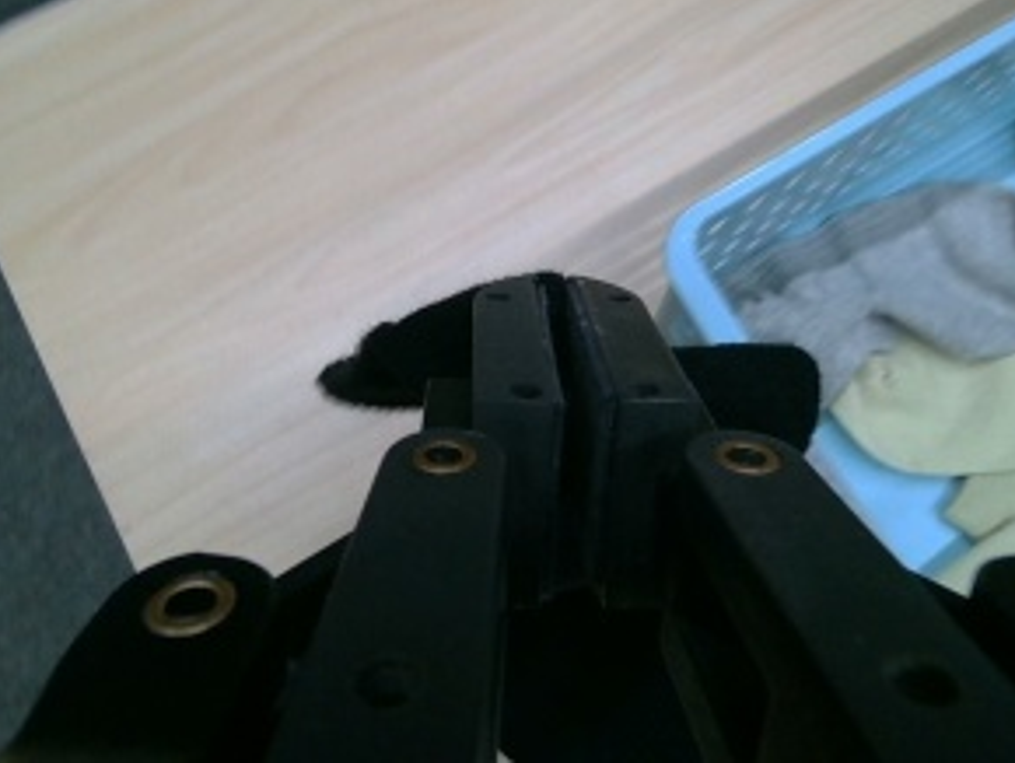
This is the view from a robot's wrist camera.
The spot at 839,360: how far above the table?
1.0 inches
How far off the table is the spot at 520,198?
0.0 inches
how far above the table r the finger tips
7.2 inches
